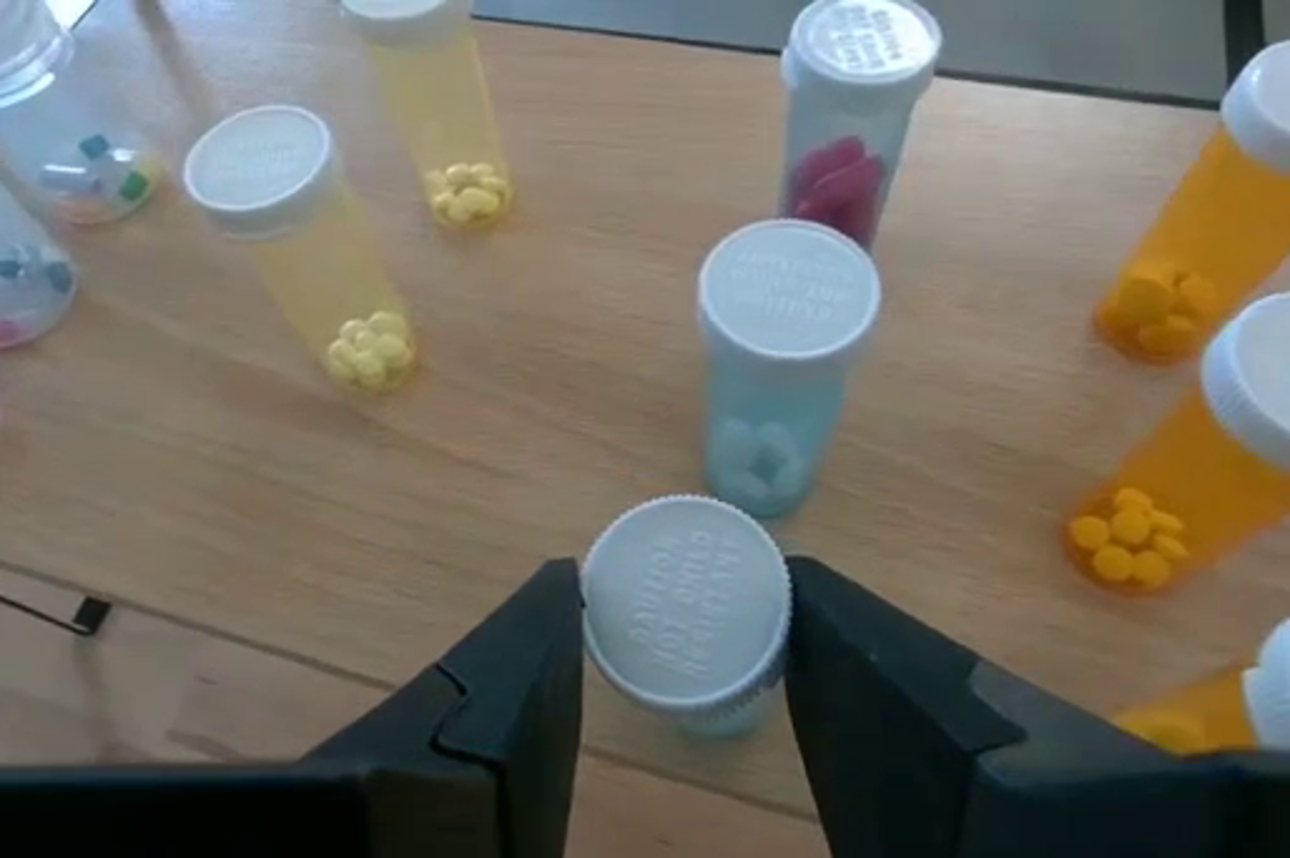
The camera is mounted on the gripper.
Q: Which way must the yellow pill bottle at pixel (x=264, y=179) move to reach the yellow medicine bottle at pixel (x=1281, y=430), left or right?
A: right
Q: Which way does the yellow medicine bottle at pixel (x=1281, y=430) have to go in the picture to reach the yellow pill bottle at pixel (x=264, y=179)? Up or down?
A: up
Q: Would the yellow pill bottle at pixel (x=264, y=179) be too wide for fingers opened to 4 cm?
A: no
